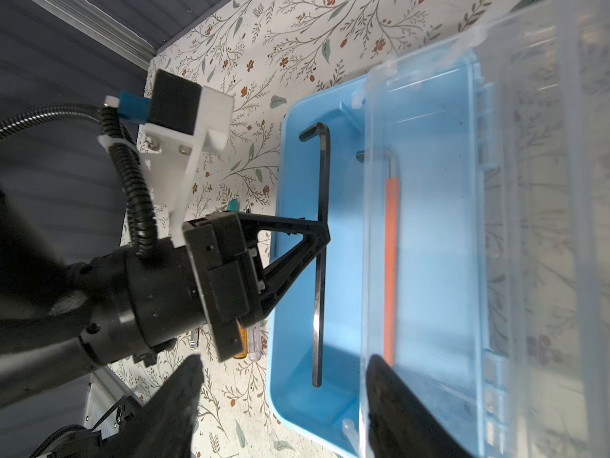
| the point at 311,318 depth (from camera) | 0.28 m. |
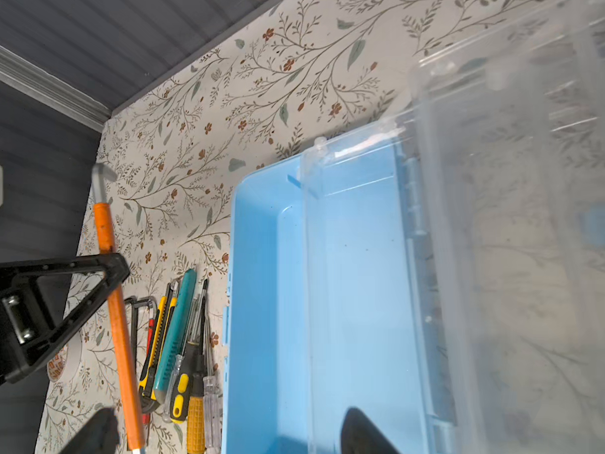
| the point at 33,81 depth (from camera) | 0.63 m. |
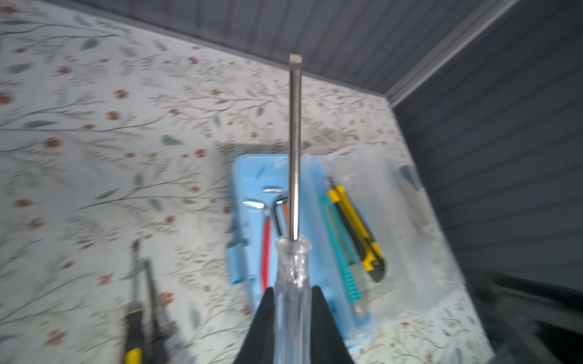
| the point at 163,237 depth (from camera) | 0.27 m. |
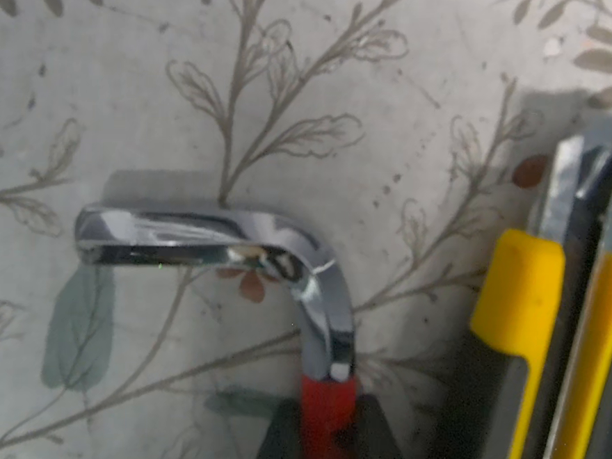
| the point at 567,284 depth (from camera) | 0.09 m. |
